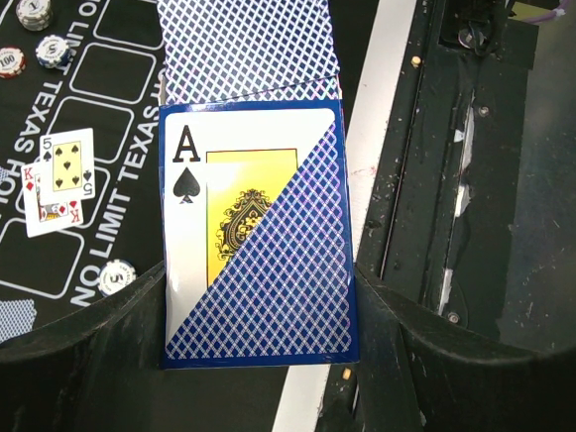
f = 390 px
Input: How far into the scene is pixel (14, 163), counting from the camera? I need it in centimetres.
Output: 43.9
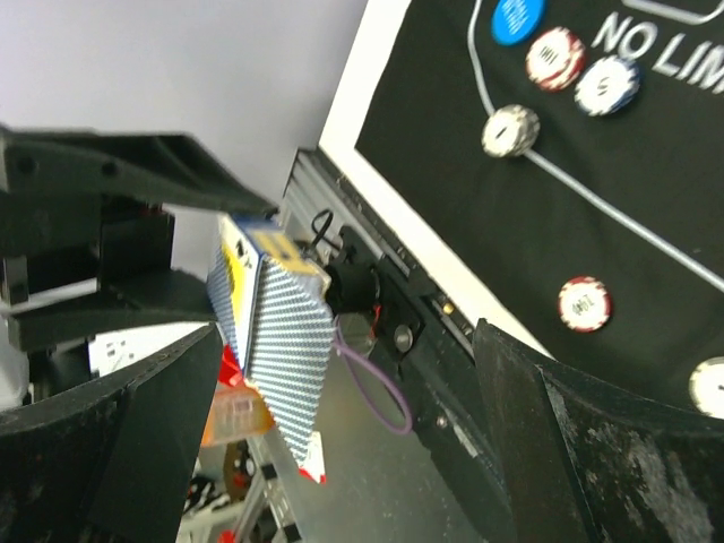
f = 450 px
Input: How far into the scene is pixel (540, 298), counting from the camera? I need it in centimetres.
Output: 37.9
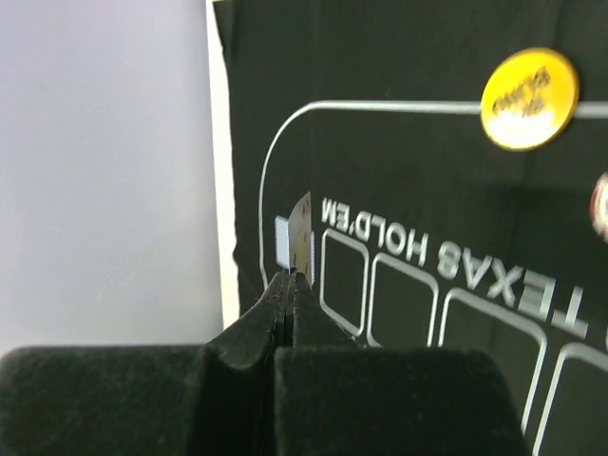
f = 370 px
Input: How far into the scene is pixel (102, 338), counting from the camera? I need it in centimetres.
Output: 68.6
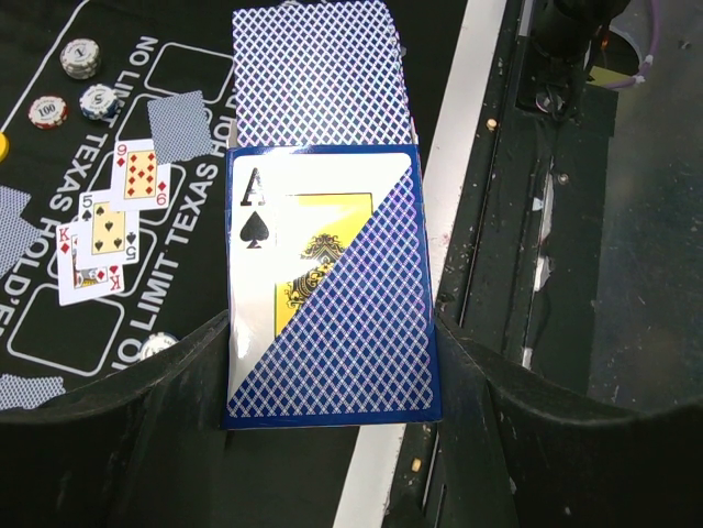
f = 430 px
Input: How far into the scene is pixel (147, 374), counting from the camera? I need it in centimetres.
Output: 9.0
